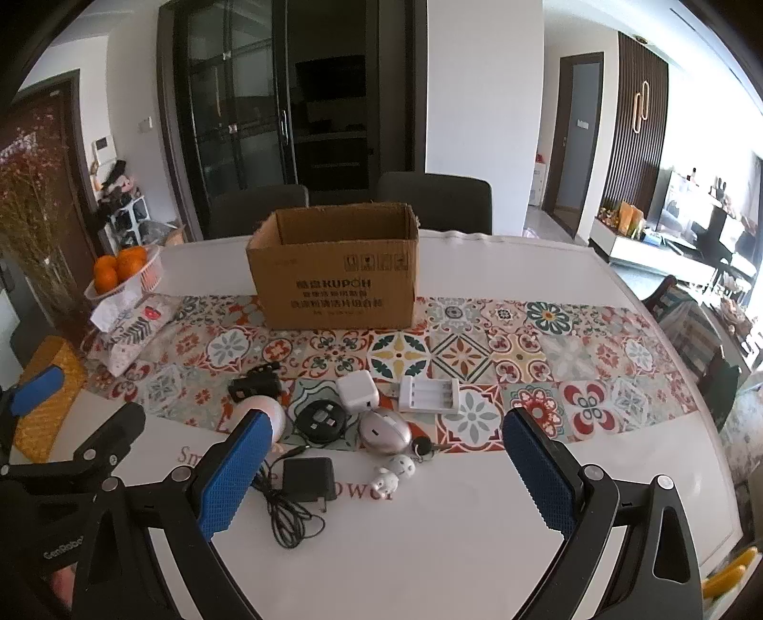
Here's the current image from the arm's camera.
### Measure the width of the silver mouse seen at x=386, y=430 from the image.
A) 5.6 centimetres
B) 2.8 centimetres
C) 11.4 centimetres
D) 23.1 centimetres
A

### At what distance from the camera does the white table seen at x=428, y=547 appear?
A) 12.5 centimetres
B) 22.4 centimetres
B

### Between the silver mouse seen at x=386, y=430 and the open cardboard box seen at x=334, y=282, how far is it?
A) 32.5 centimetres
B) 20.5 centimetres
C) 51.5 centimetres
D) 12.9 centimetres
B

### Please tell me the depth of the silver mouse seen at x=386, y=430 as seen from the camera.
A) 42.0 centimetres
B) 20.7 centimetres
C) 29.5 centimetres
C

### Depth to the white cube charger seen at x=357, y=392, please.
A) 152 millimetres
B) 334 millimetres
B

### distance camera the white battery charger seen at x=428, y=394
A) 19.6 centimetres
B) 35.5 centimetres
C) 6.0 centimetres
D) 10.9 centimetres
B

